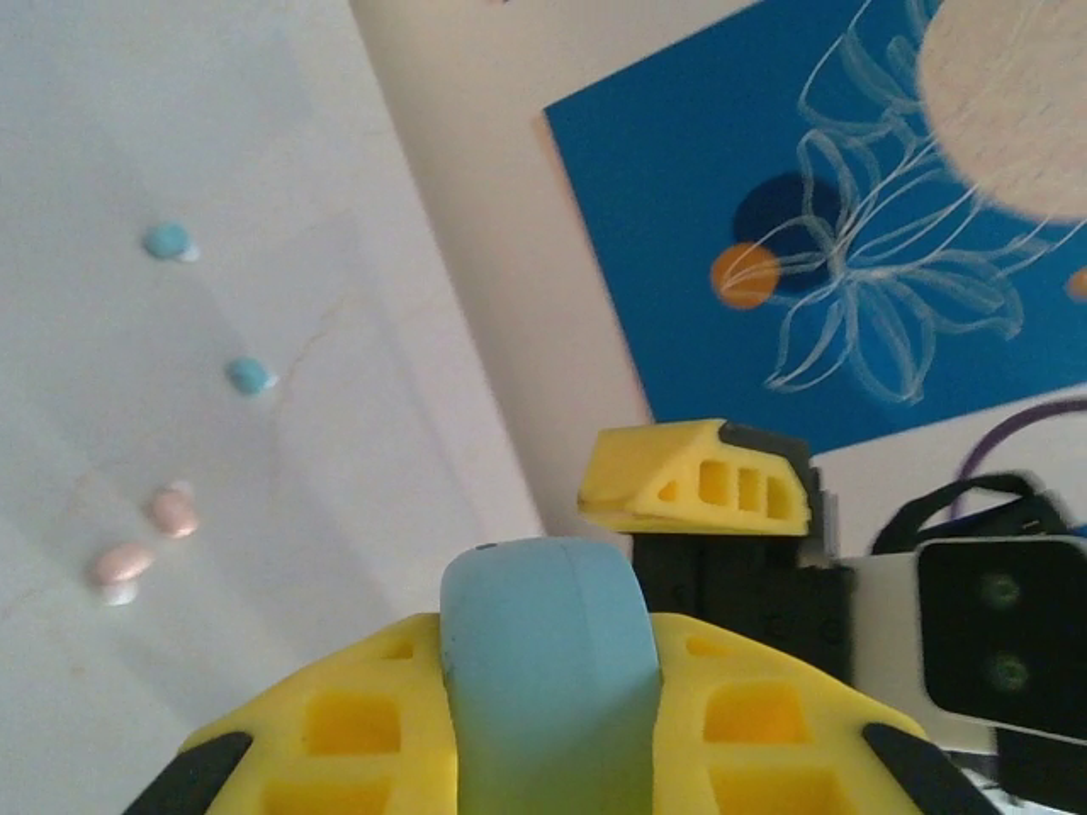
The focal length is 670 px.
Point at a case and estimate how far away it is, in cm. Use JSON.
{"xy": [547, 680], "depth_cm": 7.6}
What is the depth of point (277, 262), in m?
0.434
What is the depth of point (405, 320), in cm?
55.6
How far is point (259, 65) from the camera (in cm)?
47.9
